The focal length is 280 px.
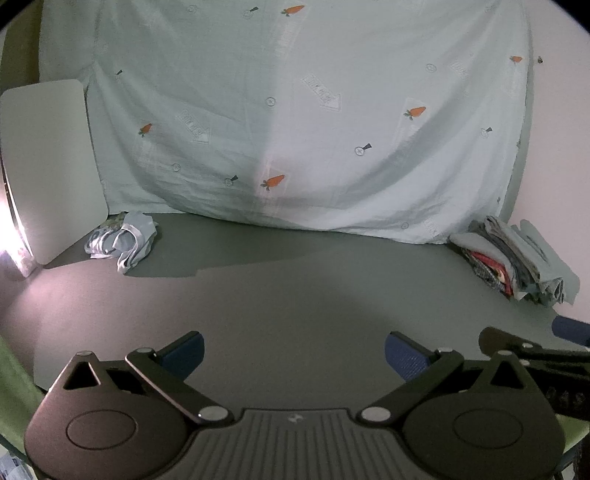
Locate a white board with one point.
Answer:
(47,166)

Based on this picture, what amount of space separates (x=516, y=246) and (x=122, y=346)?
3.410ft

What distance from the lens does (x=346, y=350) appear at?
0.46 m

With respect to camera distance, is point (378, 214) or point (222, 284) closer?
point (222, 284)

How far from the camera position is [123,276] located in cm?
57.4

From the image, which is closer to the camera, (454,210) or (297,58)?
(297,58)

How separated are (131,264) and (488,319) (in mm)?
908

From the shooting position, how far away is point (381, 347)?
0.47 meters

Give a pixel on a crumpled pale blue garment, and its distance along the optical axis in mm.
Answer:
[123, 242], 660 mm

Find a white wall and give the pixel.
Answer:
(560, 147)

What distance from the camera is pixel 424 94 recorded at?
25.87 inches

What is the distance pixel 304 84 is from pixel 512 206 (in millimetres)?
936

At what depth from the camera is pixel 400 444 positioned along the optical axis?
47mm

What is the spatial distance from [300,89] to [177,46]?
0.45 meters

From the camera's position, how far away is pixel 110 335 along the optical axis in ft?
1.37

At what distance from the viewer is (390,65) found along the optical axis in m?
0.62

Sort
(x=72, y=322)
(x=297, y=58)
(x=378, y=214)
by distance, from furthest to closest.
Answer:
(x=378, y=214)
(x=297, y=58)
(x=72, y=322)

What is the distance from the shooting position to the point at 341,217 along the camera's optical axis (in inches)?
33.91

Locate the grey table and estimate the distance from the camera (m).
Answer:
(295, 295), 0.581 m

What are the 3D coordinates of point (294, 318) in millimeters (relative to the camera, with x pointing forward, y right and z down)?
(523, -10, 108)

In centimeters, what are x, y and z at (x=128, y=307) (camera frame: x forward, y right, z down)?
(48.6, -35.5, 9.5)
